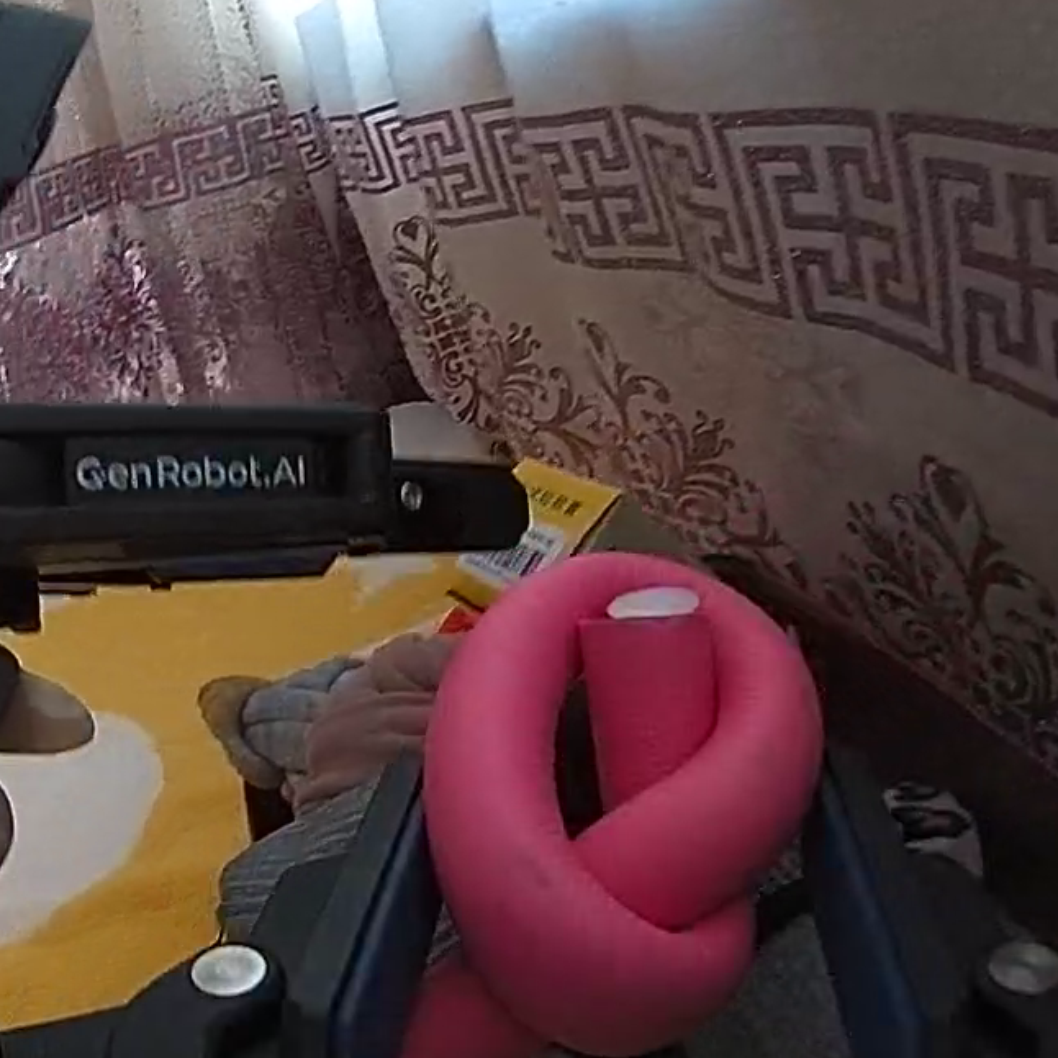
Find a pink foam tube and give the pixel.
(628, 811)

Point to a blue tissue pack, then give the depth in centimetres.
No blue tissue pack in this image

